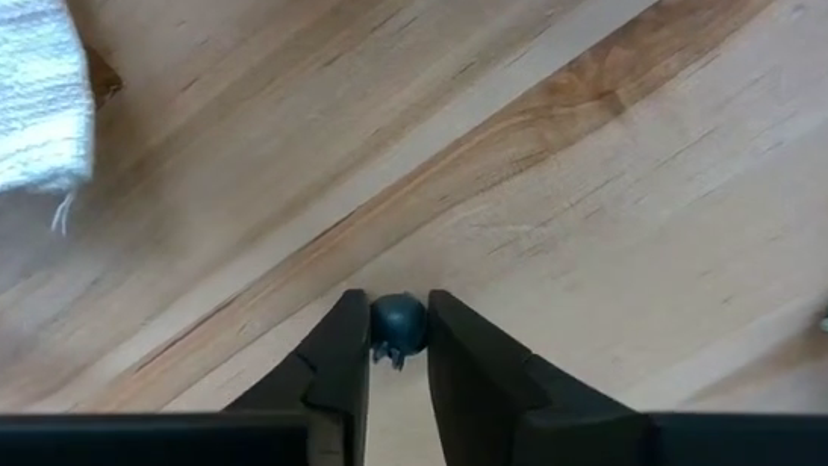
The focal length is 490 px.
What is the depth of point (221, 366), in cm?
11.3
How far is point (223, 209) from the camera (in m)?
0.096
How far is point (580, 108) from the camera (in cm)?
9.4
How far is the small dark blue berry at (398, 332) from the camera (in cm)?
10.5
